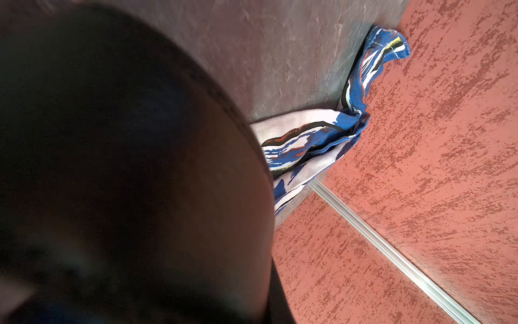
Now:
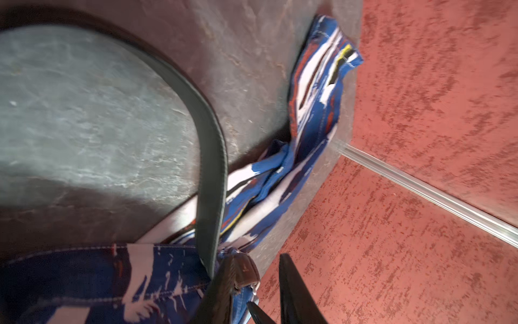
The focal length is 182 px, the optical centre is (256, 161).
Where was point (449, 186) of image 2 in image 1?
[390, 235]
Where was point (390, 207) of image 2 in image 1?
[344, 244]
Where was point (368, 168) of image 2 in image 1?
[332, 206]
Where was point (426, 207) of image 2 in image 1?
[370, 250]
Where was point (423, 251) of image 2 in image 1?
[363, 287]
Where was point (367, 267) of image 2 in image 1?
[317, 295]
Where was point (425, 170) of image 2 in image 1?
[376, 217]
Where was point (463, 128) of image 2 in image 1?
[411, 186]
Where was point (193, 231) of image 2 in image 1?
hidden
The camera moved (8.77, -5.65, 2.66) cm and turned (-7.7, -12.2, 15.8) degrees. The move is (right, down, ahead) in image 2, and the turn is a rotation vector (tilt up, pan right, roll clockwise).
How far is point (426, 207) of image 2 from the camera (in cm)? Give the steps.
Match in image 1: (370, 250)
Lens distortion: small, but non-square pixels can throw off triangulation
Estimated depth ≈ 56.3 cm
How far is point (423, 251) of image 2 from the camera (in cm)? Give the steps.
Match in image 1: (363, 287)
Lens distortion: small, but non-square pixels can throw off triangulation
Estimated depth ≈ 53.9 cm
